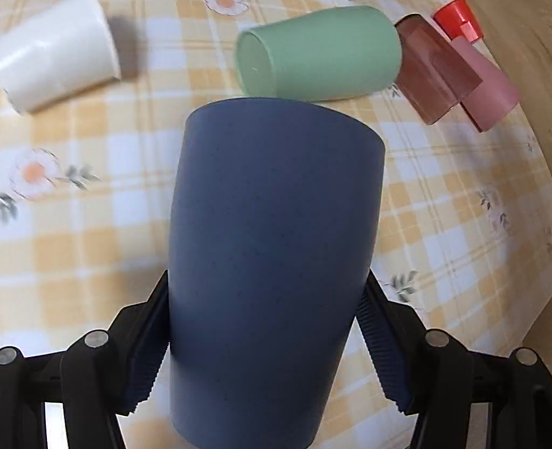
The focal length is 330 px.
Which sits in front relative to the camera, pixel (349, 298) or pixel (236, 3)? Pixel (349, 298)
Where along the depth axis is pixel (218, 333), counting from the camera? 0.081 m
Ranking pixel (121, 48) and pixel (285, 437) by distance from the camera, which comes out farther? Pixel (121, 48)
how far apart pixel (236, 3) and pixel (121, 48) 0.115 m
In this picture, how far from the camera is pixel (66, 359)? 0.064 m
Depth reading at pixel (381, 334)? 0.088 m
